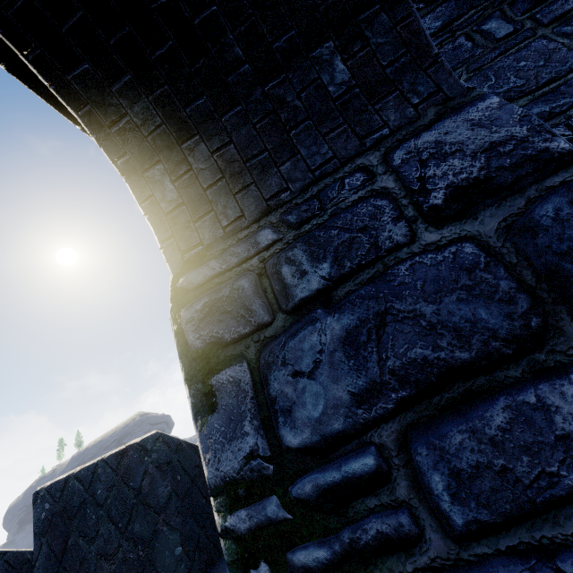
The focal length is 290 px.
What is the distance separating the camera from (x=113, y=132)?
1958 millimetres

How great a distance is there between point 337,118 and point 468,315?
138 centimetres

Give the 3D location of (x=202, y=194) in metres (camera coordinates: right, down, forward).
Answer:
(-0.58, -0.64, 2.00)

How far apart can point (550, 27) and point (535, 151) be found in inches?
137

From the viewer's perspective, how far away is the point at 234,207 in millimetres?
1905

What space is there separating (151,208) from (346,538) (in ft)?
7.20

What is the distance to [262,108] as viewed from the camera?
188 cm

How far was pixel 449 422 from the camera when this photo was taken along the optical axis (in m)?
1.18

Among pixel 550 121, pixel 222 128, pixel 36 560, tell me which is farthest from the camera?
pixel 550 121

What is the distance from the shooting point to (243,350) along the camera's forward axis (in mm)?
1594

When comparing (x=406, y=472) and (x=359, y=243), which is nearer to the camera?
(x=406, y=472)

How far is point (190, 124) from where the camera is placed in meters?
1.95

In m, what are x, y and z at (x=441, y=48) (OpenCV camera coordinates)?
(1.99, -3.04, 3.67)

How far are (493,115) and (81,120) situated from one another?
252 cm

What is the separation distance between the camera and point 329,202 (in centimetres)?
168

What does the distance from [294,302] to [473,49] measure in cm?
421

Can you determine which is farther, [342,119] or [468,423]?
[342,119]

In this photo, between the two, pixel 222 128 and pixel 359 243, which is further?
pixel 222 128

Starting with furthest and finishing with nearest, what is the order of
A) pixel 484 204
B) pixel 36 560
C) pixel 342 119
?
pixel 36 560
pixel 342 119
pixel 484 204

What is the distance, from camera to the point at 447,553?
1.06m

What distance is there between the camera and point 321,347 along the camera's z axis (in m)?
1.45

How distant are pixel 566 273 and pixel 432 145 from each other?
0.89 meters

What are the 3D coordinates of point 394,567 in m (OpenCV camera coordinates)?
(0.42, 1.08, 1.10)
